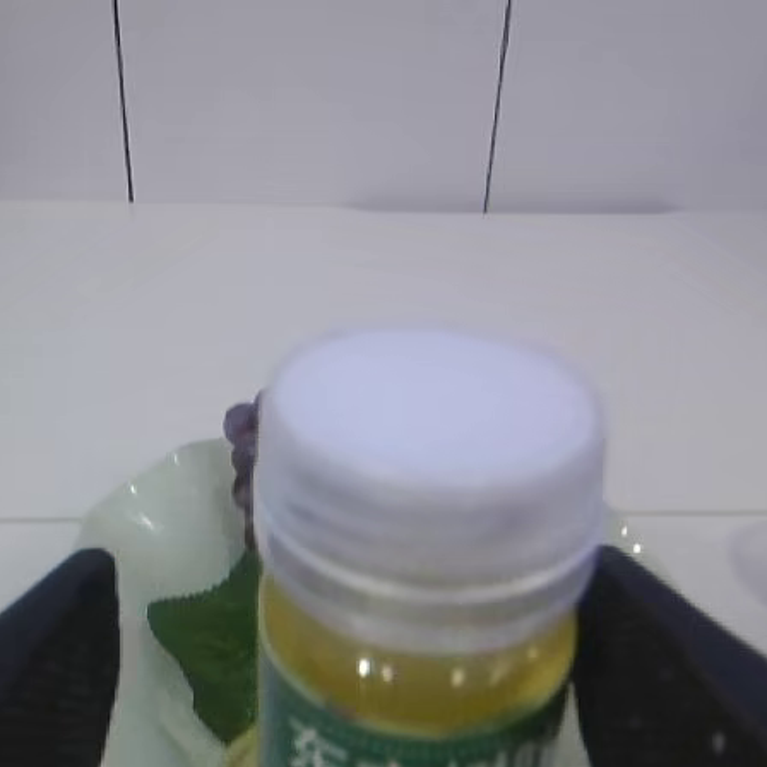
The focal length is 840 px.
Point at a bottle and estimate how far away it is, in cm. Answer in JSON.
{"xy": [428, 478], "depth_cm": 8.6}
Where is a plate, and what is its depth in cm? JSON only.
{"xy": [170, 523], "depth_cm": 33.8}
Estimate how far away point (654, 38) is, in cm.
85.7
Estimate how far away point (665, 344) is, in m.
0.62
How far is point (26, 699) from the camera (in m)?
0.09
